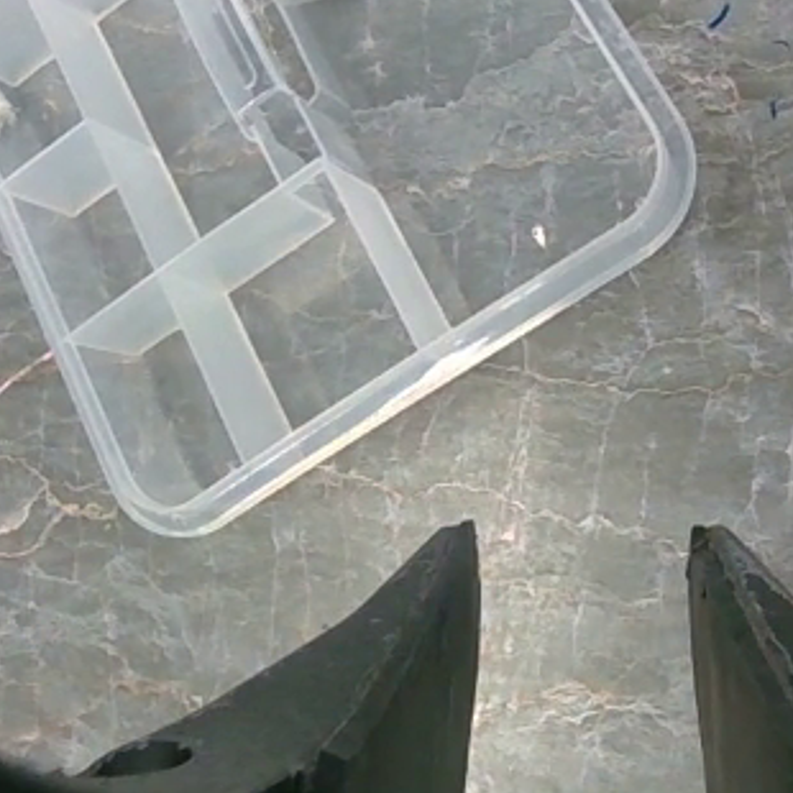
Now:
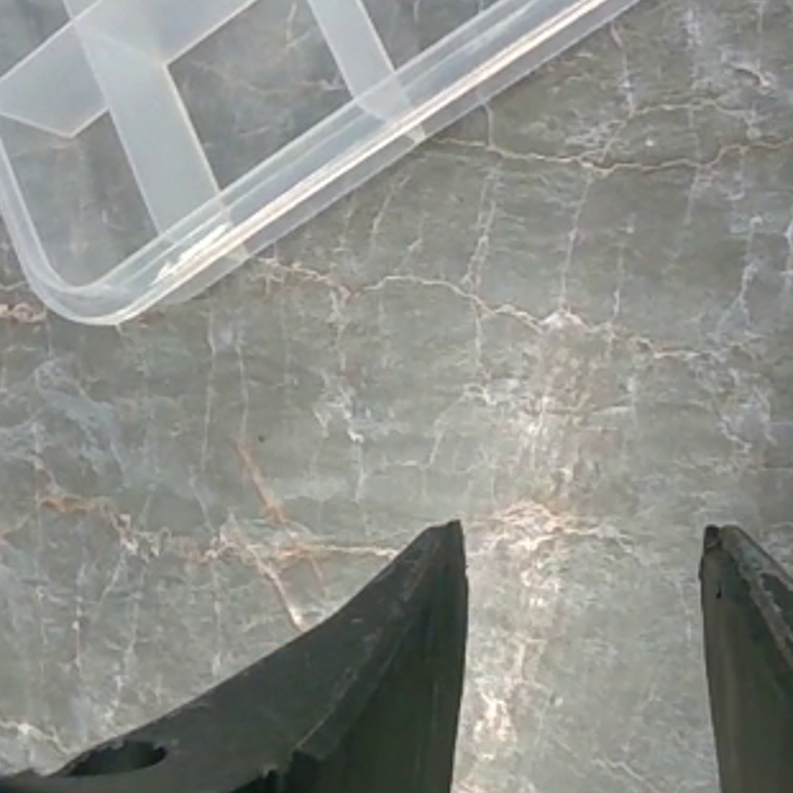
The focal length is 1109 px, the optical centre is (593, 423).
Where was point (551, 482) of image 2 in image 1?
[591, 664]
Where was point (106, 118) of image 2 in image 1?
[173, 343]
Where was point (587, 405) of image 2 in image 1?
[620, 597]
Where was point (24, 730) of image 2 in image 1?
out of view
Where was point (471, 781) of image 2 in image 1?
out of view
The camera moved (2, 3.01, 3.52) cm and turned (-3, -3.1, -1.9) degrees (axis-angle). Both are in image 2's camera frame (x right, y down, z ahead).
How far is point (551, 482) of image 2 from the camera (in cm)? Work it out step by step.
In image 1: (591, 664)
Lens distortion: small
Without the rotation = (591, 664) rotated by (3, 3.1, 1.9) degrees = (644, 605)
Shift in y = 605 - 482 = 123 px
Pixels from centre = 605 - 423 = 182 px
Depth = (focal length * move down - pixels from centre * move ahead) / shift = (1109 * 3.01 - 182 * 3.52) / 123 = (3338.09 - 640.64) / 123 = 2697.45 / 123 = 21.9 cm
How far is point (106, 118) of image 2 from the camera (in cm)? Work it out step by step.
In image 1: (173, 343)
Lens distortion: small
Without the rotation = (173, 343) rotated by (3, 3.1, 1.9) degrees = (242, 274)
Shift in y = 274 - 118 = 156 px
Pixels from centre = 274 - 423 = -149 px
Depth = (focal length * move down - pixels from centre * move ahead) / shift = (1109 * 3.01 - (-149) * 3.52) / 156 = (3338.09 - (-524.48)) / 156 = 3862.57 / 156 = 24.8 cm
